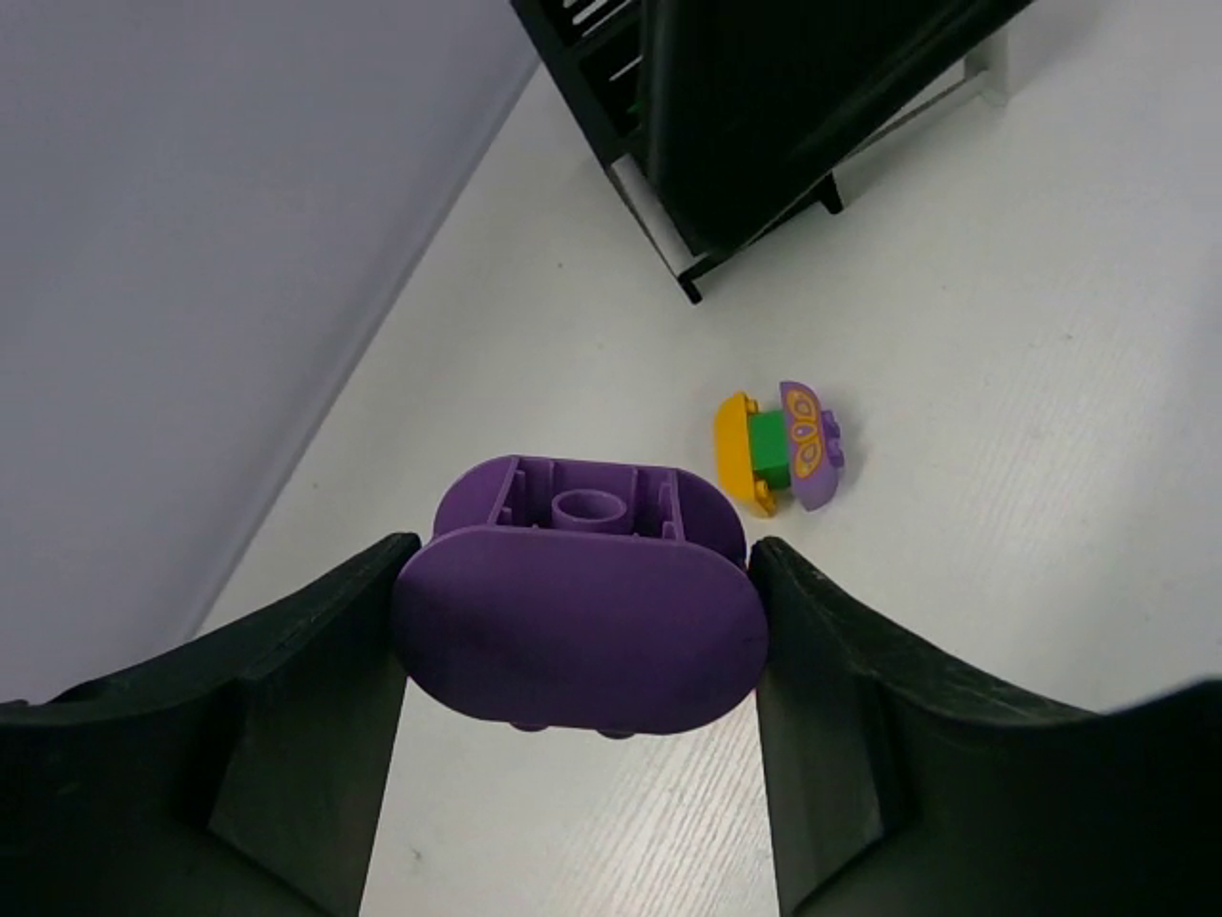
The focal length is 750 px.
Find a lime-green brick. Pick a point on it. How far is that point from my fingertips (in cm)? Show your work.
Where the fingertips would meet: at (575, 556), depth ≈ 14.9 cm
Lime-green brick: at (766, 428), depth ≈ 38.9 cm
Ahead = object depth − fingertip depth = 38.9 − 14.9 = 24.0 cm
Right of the fingertips ≈ 9.0 cm
Down from the fingertips ≈ -3.9 cm
Distance = √(ahead² + right² + down²) = √(24.0² + 9.0² + (-3.9)²) = 25.9 cm
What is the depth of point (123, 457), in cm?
53.6
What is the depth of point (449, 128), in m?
0.65
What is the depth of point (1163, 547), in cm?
31.7
